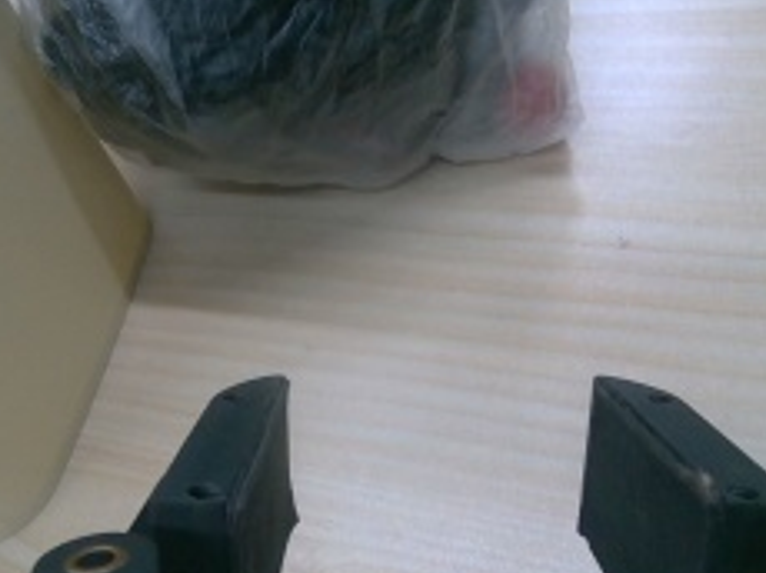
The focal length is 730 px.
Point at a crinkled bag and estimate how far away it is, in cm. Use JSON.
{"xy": [291, 84], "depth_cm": 19.0}
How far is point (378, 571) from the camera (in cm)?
18.9
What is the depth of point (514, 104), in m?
0.220
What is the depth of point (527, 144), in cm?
23.6
